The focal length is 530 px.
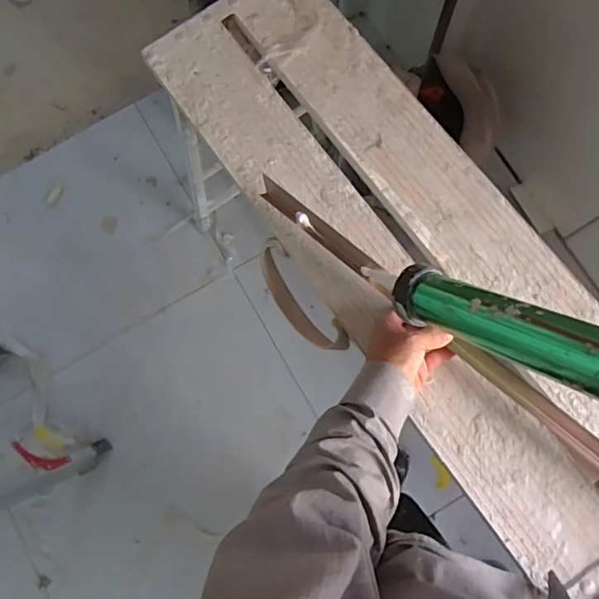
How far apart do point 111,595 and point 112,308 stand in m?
0.714

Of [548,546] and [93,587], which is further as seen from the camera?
[93,587]

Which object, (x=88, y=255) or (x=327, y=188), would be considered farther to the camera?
(x=88, y=255)

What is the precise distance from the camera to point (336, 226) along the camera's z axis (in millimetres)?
679

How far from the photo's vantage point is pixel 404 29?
1461 millimetres

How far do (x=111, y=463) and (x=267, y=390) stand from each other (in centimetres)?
43.2

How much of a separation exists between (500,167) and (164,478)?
1.214 metres

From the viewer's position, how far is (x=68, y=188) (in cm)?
146.1

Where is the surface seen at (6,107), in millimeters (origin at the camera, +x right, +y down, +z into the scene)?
(-854, -560, 1538)

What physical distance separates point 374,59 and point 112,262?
949mm

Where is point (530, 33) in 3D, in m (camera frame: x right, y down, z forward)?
(0.535, -0.616, 1.224)

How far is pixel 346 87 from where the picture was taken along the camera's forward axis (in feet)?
2.350

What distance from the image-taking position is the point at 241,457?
1.371 metres

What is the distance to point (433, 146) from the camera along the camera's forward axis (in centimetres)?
68.9

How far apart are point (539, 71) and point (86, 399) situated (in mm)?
1384

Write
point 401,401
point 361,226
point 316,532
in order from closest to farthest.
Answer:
1. point 316,532
2. point 401,401
3. point 361,226

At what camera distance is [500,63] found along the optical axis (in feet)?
4.312

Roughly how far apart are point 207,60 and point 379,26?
3.221 ft

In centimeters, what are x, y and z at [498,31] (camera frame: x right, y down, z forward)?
(47.7, -64.4, 126.7)

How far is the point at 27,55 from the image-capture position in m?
1.591

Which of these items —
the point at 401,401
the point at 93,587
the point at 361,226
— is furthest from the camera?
the point at 93,587

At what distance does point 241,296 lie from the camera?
1.395 meters

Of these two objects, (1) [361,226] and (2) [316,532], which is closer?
(2) [316,532]
